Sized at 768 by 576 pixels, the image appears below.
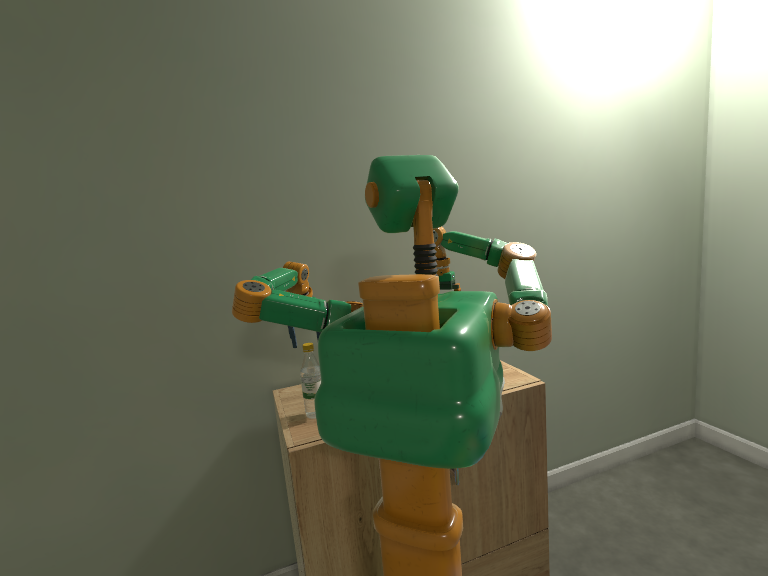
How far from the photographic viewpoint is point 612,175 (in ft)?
6.019

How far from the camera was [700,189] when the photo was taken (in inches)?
80.48

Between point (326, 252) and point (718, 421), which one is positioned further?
point (718, 421)

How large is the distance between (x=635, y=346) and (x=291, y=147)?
6.099 feet

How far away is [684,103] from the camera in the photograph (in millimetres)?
1929

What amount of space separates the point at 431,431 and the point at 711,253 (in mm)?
2223

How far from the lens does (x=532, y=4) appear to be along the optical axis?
1.582 m

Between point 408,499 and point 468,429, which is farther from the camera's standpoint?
point 408,499

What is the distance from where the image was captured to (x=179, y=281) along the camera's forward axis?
4.205 feet

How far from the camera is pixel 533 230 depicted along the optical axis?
5.658 ft

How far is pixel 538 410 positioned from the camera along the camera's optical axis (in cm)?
128.6

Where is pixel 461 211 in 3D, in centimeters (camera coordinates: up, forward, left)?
(29.8, 159.4, -30.2)

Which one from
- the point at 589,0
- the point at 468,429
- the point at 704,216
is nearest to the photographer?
the point at 468,429

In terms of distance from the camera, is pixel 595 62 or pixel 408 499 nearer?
pixel 408 499

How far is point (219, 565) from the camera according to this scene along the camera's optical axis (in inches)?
56.93

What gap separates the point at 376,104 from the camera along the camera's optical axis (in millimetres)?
1423

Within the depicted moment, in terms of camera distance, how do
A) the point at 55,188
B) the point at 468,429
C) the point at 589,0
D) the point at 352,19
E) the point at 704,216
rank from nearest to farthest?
the point at 468,429, the point at 55,188, the point at 352,19, the point at 589,0, the point at 704,216

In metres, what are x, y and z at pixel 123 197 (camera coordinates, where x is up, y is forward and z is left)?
(0.266, 1.201, 0.765)

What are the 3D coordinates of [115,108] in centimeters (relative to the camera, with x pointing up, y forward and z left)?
(51.2, 116.5, 76.6)

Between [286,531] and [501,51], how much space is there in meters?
1.983

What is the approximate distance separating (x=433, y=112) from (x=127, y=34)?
972mm

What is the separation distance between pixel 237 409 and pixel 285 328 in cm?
31.8

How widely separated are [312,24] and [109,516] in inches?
67.06
